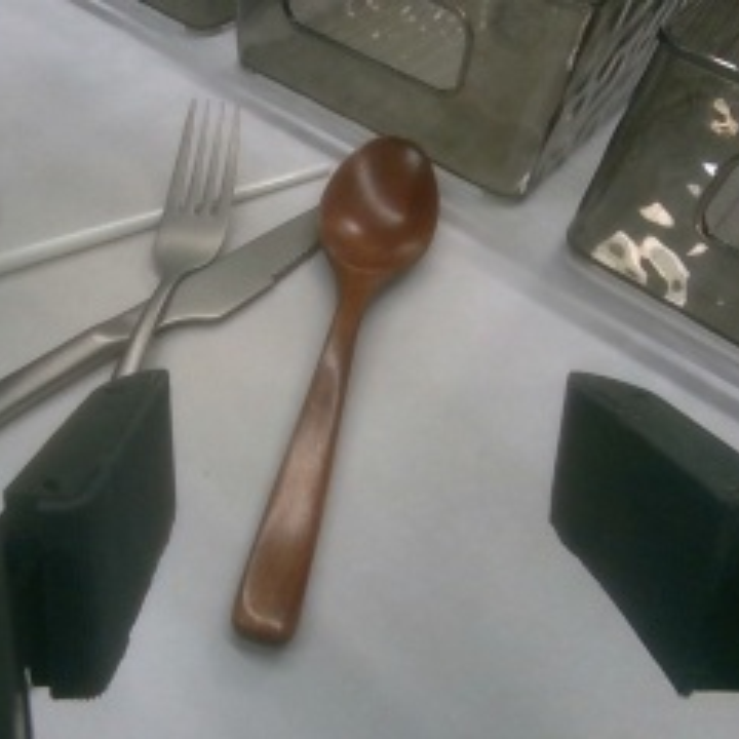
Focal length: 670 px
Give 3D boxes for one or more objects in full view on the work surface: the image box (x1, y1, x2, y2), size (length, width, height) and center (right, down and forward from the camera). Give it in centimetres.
- brown wooden spoon: [234, 139, 440, 644], [16.9, 3.8, 2.2], [-1.1, -0.8, 19.9] cm

